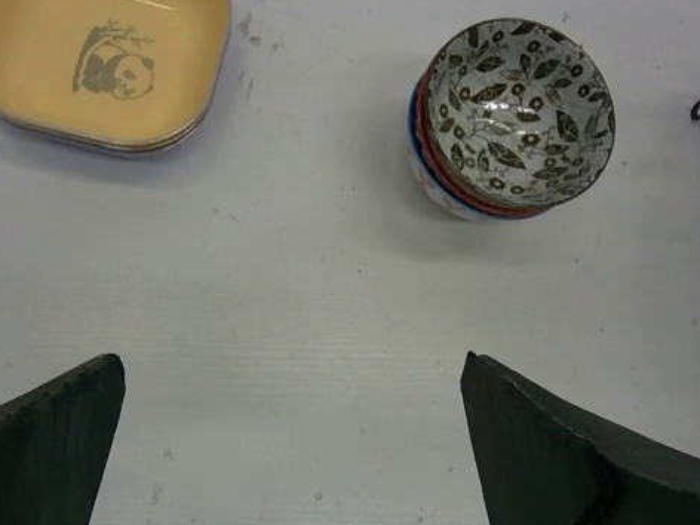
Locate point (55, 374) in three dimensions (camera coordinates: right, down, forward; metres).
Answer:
(-0.171, 0.065, 0.322)

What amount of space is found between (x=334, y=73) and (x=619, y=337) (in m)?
0.277

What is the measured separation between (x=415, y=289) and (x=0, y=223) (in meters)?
0.264

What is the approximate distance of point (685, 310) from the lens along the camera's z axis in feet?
1.431

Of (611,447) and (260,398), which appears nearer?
(611,447)

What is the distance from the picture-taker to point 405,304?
38.6cm

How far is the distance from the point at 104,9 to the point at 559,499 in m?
0.397

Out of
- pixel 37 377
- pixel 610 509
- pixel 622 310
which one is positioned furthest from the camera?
pixel 622 310

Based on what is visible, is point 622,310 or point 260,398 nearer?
point 260,398

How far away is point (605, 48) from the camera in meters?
0.489

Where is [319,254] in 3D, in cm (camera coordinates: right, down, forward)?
(-2.0, -0.5, 38.2)

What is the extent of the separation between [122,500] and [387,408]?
16.6cm

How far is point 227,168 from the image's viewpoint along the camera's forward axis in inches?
15.09

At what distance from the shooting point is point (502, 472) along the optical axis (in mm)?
123

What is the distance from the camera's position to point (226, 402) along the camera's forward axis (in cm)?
34.1

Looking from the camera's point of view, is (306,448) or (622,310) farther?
(622,310)

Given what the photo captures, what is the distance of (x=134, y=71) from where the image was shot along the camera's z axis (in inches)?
14.62

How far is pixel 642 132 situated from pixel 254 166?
31.0cm

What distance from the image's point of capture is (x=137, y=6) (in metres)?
0.379

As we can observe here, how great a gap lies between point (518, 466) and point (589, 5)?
48.9 centimetres

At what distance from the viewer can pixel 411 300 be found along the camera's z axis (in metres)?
0.387

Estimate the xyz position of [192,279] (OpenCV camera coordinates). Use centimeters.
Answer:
(-9.9, 1.1, 35.7)

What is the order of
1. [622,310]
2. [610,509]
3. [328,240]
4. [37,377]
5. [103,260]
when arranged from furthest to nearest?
[622,310]
[328,240]
[103,260]
[37,377]
[610,509]
